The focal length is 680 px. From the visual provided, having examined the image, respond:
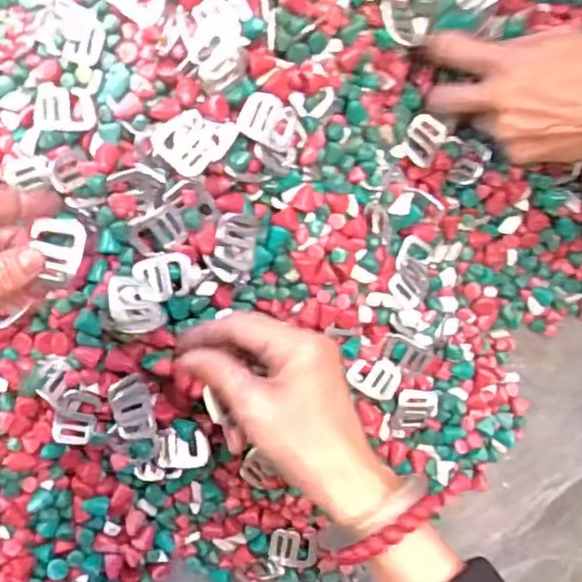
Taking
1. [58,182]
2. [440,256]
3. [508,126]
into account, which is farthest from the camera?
[440,256]

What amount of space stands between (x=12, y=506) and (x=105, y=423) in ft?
0.272

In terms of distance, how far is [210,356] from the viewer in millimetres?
367

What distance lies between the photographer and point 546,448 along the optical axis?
50.5cm

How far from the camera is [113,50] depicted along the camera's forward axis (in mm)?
391

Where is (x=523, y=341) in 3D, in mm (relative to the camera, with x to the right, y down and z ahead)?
(173, 39, 518)

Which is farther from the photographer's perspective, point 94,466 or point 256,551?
point 256,551

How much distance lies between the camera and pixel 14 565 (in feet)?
1.367

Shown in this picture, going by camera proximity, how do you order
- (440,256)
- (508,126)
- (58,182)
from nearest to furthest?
(58,182) → (508,126) → (440,256)

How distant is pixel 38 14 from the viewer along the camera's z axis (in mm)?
384

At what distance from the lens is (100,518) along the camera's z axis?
421 mm

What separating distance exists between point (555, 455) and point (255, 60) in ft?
1.149

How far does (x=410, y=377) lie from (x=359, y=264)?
0.284 ft

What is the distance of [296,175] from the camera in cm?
42.0

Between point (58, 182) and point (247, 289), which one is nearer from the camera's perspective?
point (58, 182)

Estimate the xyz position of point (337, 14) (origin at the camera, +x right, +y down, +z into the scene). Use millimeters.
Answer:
(28, -168, 426)

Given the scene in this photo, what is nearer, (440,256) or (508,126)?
(508,126)

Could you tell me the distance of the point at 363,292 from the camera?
1.477ft

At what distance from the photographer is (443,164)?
481 millimetres

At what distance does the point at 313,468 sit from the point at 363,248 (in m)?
0.162

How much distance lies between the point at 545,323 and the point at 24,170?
14.81 inches

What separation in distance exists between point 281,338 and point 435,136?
21.3 cm

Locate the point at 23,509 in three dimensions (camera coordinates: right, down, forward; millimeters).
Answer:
(-170, 139, 412)
